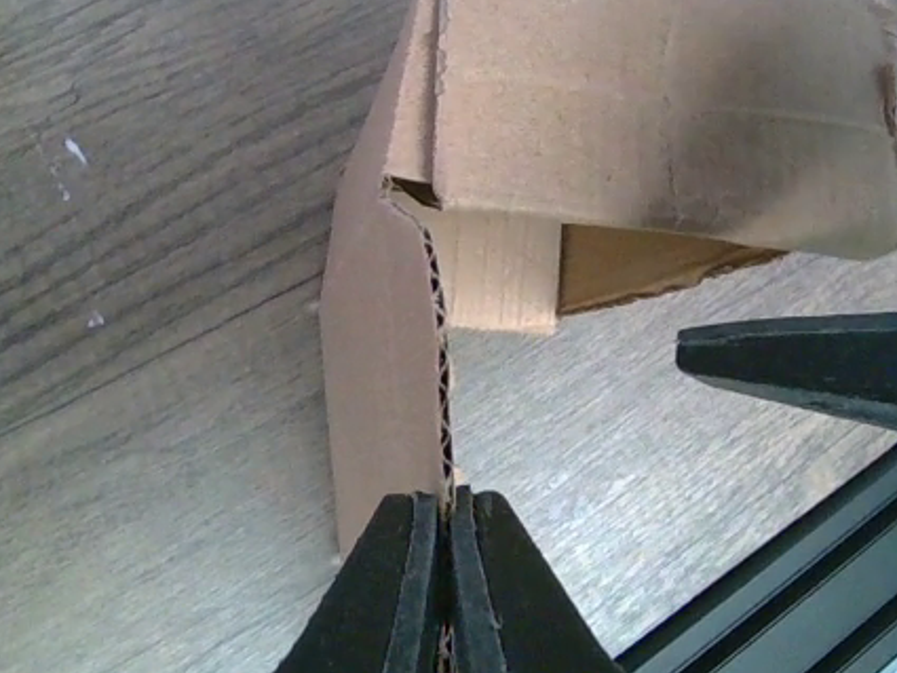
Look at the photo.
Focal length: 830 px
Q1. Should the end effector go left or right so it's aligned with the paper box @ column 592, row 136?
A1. right

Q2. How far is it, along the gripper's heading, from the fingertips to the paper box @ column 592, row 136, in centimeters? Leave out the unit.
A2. 6

